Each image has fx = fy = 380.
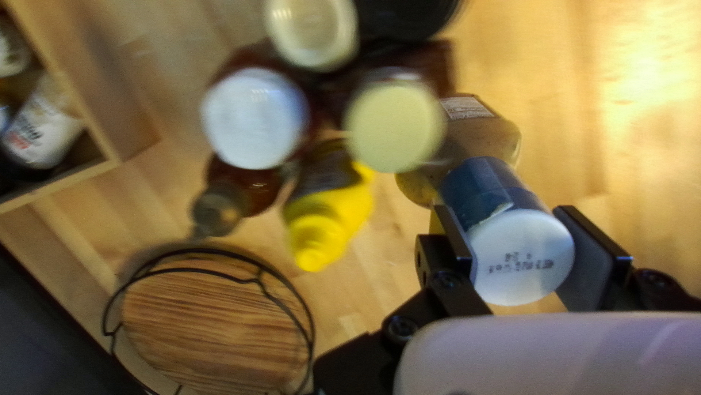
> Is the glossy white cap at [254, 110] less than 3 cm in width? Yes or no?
No.
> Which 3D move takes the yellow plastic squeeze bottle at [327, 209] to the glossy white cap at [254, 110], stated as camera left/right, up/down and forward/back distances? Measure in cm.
Left by 3.5 cm, up by 5.2 cm and back by 5.6 cm.
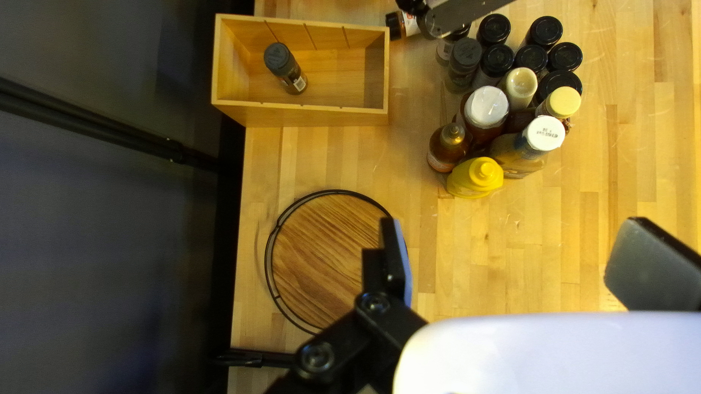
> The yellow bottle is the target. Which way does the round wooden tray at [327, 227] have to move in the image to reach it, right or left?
Right.
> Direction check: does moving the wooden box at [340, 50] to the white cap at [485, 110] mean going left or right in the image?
Right.
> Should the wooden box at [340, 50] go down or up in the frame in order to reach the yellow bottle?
Down.
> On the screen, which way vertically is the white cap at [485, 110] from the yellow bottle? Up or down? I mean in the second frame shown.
Up.
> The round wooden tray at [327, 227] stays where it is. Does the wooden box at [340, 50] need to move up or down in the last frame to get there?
Down.
